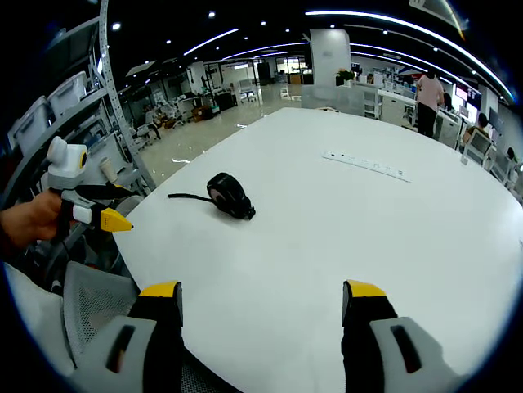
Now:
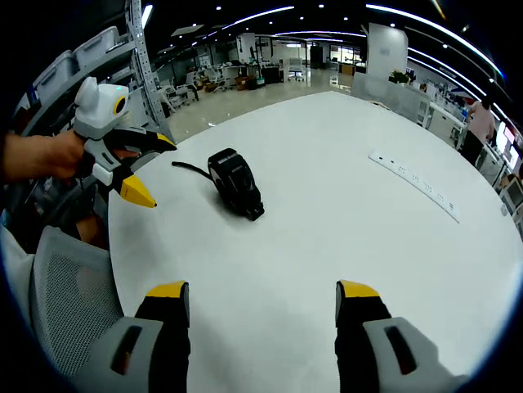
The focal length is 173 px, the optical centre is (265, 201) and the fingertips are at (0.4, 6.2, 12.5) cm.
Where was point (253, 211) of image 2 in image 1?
[248, 213]
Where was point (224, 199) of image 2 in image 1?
[225, 210]
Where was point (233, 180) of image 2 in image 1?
[231, 193]
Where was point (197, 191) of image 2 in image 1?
[201, 213]
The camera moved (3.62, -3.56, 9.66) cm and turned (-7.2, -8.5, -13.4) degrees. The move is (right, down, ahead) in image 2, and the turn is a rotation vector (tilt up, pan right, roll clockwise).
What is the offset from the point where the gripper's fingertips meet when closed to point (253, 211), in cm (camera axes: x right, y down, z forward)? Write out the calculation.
Match in image 1: (248, 213)
Lens distortion: small
Corrected for the turn = (248, 213) rotated by (7.2, 8.5, 13.4) degrees = (274, 190)
Disparity in x = 274 - 253 = 21 px
Pixels from centre = 274 - 265 = 9 px
Depth = (focal length × move right - pixels from centre × move ahead) / disparity = (173 × 3.62 - 9 × 9.66) / 21 = (626.26 - 86.94) / 21 = 539.32 / 21 = 25.7 cm
Right of the camera = (x - centre x) × depth / focal length = (253 - 265) × 25.7 / 173 = -1.8 cm
Down from the camera = (y - centre y) × depth / focal length = (211 - 201) × 25.7 / 173 = 1.5 cm
From the fingertips = (right, down, depth) - fingertips = (-1.8, 1.5, 25.7) - (0.4, 6.2, 12.5) = (-2.2, -4.7, 13.2) cm
Between the fingers? no
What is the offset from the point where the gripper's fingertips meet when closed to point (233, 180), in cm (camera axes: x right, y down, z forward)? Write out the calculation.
Match in image 1: (231, 193)
Lens distortion: small
Corrected for the turn = (231, 193) rotated by (7.2, 8.5, 13.4) degrees = (262, 167)
Disparity in x = 262 - 233 = 29 px
Pixels from centre = 262 - 265 = -3 px
Depth = (focal length × move right - pixels from centre × move ahead) / disparity = (173 × 3.62 - (-3) × 9.66) / 29 = (626.26 - (-28.98)) / 29 = 655.24 / 29 = 22.6 cm
Right of the camera = (x - centre x) × depth / focal length = (233 - 265) × 22.6 / 173 = -4.2 cm
Down from the camera = (y - centre y) × depth / focal length = (180 - 201) × 22.6 / 173 = -2.7 cm
From the fingertips = (right, down, depth) - fingertips = (-4.2, -2.7, 22.6) - (0.4, 6.2, 12.5) = (-4.6, -8.9, 10.1) cm
Between the fingers? no
